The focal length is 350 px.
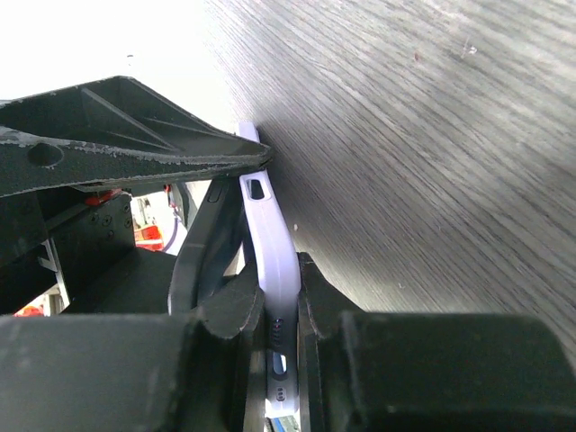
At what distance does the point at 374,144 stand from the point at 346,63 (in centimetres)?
3.2

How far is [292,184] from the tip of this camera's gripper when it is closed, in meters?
0.06

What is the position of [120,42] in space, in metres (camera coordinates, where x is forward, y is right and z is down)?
(0.681, -0.330, -0.337)

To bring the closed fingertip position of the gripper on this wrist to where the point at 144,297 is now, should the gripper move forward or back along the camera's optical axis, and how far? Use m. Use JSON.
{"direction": "forward", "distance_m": 0.027}

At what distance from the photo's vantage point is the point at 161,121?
0.532 ft

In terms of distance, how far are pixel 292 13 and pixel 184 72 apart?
0.731 ft

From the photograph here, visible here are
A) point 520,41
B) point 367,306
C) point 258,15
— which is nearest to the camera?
point 520,41

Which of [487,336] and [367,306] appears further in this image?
[367,306]

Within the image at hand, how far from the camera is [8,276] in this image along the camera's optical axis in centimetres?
15.3

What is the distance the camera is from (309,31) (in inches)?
5.59

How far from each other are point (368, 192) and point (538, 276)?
0.208ft

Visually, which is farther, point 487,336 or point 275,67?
point 275,67

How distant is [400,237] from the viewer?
0.410ft

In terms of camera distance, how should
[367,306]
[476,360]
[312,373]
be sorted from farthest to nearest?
[367,306] → [312,373] → [476,360]

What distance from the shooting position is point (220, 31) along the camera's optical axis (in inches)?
8.98

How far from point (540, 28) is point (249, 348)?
0.280 ft

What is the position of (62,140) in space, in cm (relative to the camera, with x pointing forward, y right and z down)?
(11.6, -7.5, -2.5)

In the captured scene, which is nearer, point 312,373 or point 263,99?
point 312,373

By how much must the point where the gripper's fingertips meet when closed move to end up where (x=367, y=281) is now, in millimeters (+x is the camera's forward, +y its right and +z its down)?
(1, 36, 10)

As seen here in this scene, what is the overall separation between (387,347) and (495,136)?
0.07 metres

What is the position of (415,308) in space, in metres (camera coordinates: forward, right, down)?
(0.128, 0.046, 0.034)

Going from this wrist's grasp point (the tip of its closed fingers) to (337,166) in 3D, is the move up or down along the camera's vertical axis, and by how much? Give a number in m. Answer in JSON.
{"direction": "up", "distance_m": 0.039}

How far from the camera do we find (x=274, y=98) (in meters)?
0.18

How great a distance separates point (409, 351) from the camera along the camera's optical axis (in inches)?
1.25

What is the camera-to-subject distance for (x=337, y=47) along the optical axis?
129 mm

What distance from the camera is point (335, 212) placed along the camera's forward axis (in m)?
0.16
